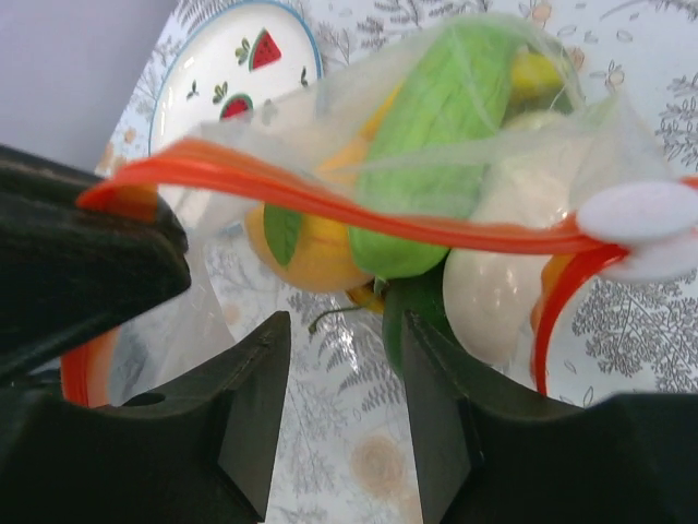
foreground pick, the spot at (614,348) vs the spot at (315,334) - the spot at (614,348)
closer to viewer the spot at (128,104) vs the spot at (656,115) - the spot at (656,115)
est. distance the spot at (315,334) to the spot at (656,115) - 9.8 in
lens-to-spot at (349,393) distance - 11.9 in
